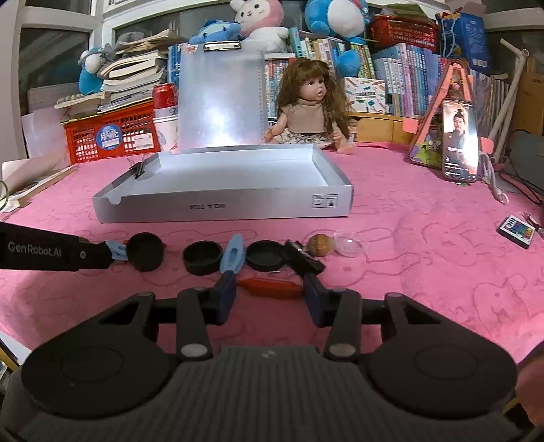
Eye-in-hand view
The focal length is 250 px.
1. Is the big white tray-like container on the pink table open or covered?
It is open at the top, with no lid on it.
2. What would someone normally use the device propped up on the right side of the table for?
calls, messages and watching videos
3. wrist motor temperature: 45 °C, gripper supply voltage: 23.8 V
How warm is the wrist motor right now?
45 °C
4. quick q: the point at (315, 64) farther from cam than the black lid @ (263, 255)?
yes
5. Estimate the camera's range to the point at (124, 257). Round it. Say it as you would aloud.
twenty centimetres
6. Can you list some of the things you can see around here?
a doll, books, plush toys, a phone, a white tray, baskets, bottle caps
